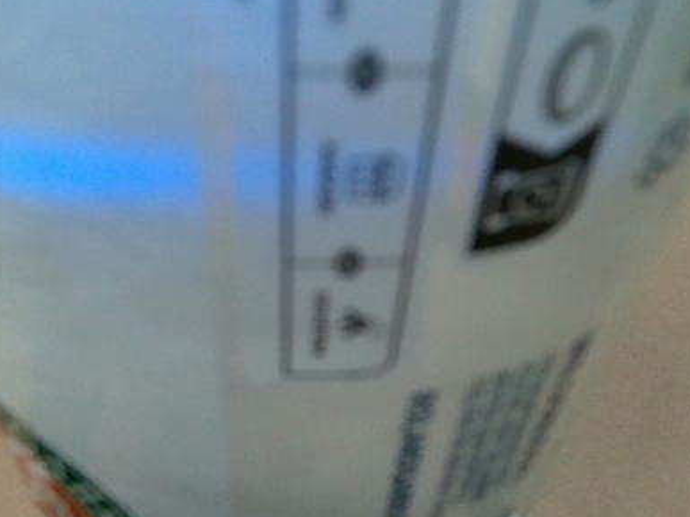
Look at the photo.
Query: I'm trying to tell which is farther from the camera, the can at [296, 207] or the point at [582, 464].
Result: the point at [582, 464]
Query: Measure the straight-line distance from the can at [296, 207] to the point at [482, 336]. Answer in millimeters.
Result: approx. 21 millimeters
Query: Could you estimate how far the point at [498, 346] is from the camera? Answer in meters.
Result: approx. 0.062 meters
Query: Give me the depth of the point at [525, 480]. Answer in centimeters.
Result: approx. 8.3 centimeters
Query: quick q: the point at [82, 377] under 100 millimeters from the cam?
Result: yes
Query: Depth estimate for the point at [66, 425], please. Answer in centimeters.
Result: approx. 6.4 centimeters
